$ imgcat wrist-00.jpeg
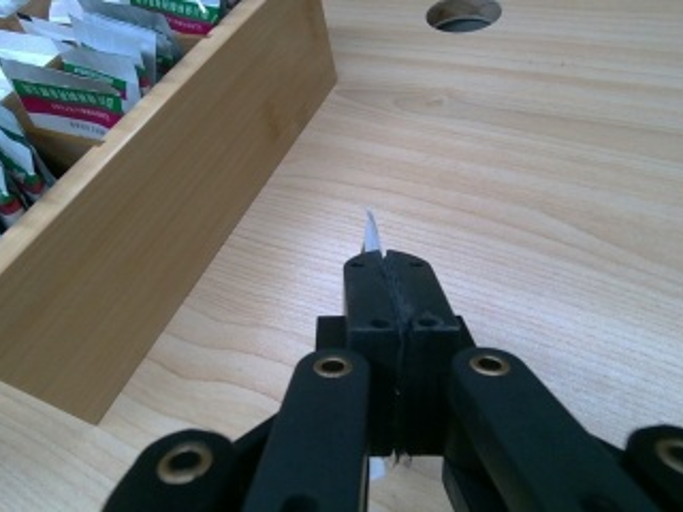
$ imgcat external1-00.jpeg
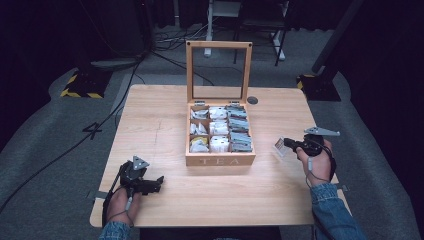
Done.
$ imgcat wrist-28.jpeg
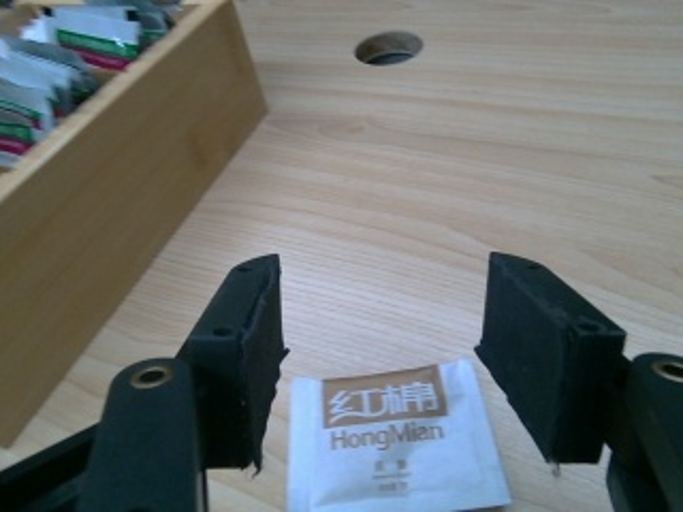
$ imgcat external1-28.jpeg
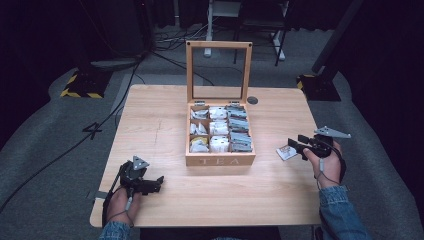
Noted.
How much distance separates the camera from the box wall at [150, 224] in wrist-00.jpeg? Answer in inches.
7.2

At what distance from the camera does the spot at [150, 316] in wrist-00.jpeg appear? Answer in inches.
7.6

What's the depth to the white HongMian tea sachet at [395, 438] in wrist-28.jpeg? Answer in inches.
6.2

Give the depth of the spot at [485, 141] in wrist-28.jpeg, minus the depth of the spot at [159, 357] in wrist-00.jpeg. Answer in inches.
2.3

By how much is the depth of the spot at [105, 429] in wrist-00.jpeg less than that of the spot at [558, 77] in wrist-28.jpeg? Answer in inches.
4.0

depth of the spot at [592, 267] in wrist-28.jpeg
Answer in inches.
7.6

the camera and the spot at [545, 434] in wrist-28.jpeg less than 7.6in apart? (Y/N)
Y

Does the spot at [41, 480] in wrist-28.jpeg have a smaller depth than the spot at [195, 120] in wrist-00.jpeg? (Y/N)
Y

